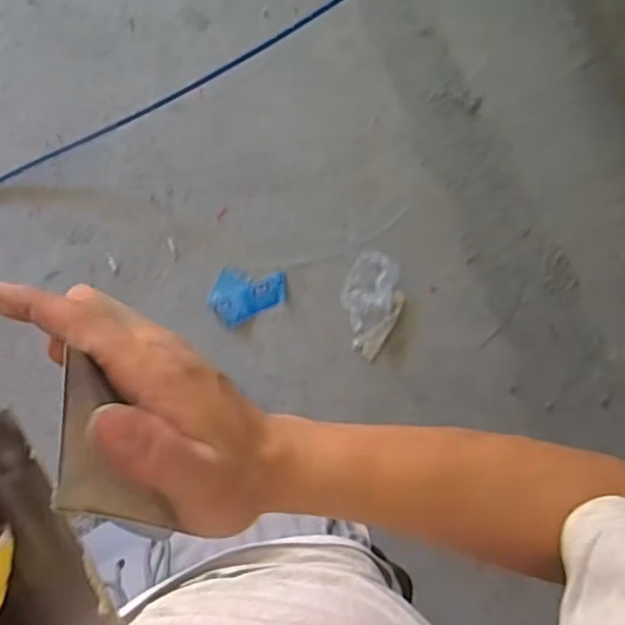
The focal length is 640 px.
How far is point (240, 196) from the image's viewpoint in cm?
137.3

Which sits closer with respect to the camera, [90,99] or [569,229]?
[90,99]

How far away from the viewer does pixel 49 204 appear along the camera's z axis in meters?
1.312

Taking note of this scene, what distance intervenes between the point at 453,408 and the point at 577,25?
878 mm

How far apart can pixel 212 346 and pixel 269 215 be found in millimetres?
305

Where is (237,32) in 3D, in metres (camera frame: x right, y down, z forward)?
(-0.159, -0.593, 1.358)

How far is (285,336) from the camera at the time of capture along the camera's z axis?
1384 millimetres

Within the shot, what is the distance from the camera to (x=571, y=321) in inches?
57.76

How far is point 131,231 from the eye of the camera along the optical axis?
1.330 meters

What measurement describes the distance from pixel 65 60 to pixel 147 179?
0.937 feet

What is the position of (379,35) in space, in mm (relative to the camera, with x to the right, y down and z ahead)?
(144, -593, 1372)

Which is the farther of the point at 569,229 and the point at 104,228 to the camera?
the point at 569,229

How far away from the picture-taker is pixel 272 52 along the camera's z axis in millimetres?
1311

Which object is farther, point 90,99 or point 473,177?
point 473,177

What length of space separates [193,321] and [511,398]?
75.5cm

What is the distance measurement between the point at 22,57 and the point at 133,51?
22.0cm

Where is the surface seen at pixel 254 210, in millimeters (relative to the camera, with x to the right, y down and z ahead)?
(-124, -219, 1376)

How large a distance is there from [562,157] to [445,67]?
1.085 ft

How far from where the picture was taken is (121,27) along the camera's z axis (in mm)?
1321

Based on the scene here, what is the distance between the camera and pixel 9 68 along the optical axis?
1287 mm

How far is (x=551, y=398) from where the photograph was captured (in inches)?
59.54
